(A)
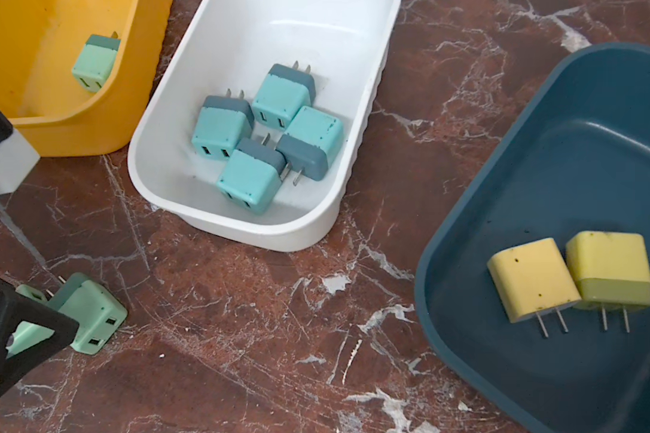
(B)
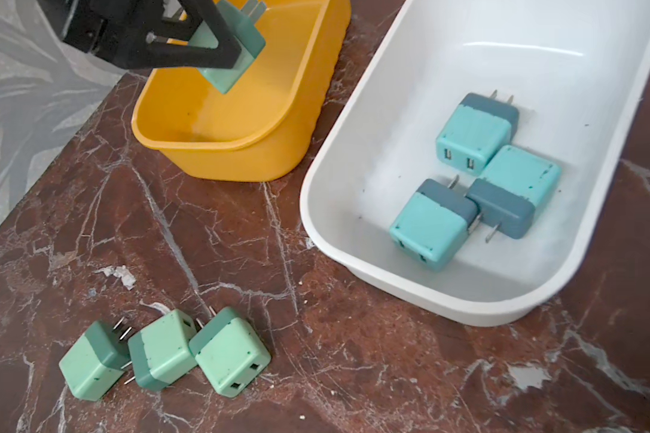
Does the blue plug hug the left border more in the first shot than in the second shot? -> yes
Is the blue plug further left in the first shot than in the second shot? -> yes
